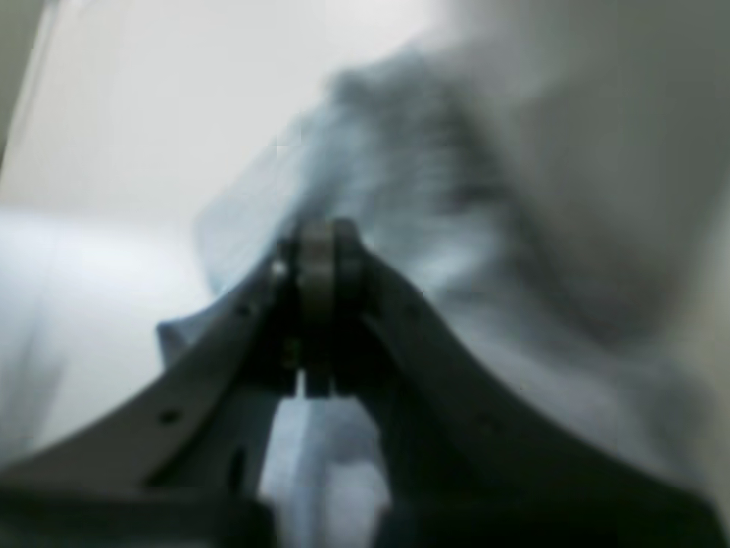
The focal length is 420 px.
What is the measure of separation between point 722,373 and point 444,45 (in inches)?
7.52

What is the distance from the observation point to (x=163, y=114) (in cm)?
36.7

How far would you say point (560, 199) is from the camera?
182mm

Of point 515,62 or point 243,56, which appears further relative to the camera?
point 243,56

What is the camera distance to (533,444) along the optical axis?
0.06 m

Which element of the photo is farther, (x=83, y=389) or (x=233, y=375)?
(x=83, y=389)

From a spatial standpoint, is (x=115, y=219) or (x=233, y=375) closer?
(x=233, y=375)

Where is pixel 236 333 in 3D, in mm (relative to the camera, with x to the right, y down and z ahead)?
(-24, 11, 77)

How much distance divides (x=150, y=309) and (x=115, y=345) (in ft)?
0.17

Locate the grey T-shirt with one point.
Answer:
(416, 191)

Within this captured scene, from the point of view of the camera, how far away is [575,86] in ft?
0.62

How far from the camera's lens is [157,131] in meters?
0.36

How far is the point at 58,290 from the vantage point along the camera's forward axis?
39.5 cm

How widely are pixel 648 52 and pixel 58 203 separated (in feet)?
1.75

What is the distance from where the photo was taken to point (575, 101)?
18.9cm

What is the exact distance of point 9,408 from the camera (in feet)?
1.29

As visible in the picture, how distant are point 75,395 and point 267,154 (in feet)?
0.87

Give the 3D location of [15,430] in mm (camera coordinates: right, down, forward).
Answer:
(-343, 154, 376)
